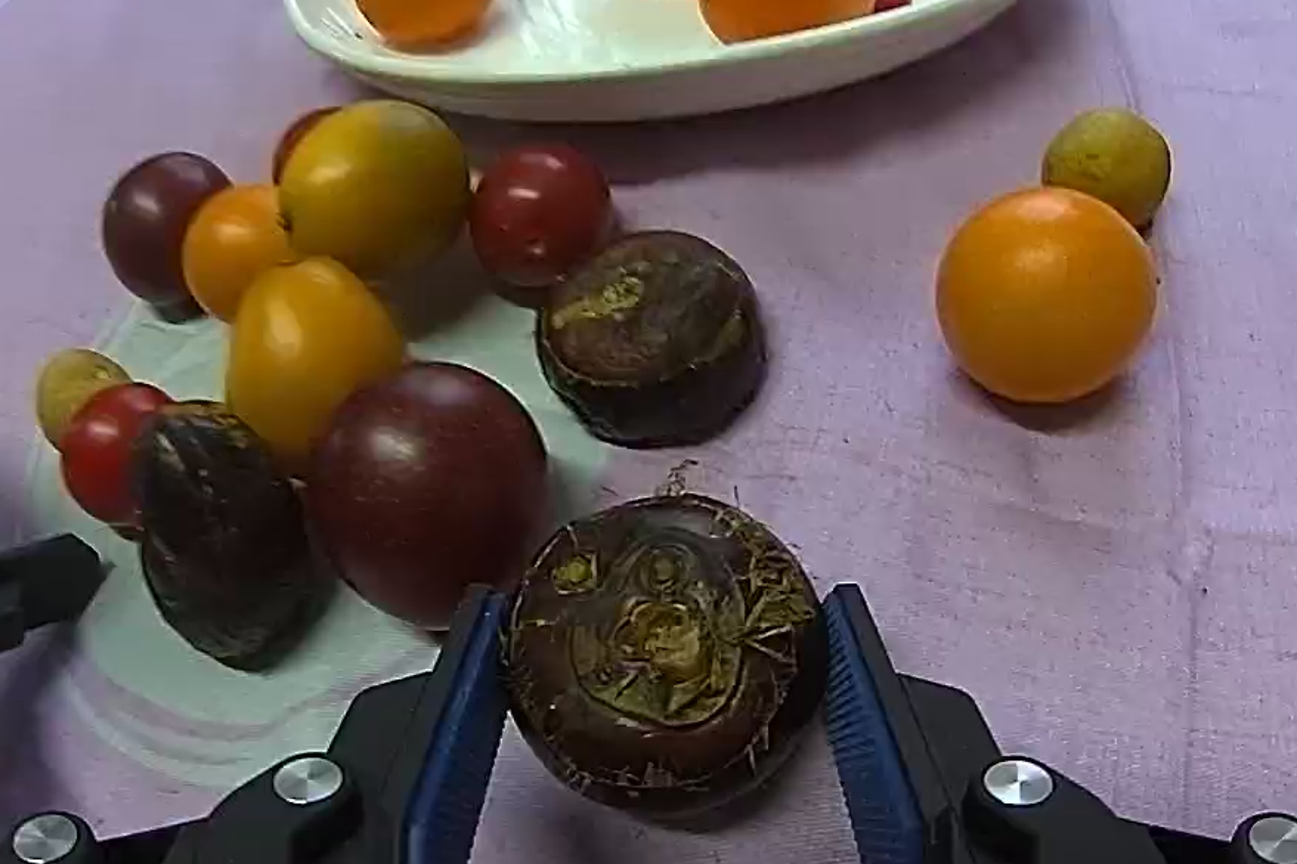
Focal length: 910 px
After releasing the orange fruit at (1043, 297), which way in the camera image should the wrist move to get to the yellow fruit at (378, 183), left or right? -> Left.
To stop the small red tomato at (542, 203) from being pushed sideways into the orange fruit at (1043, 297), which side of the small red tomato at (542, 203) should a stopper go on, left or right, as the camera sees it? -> Right.
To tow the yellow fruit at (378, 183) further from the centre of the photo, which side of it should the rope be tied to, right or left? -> Left.
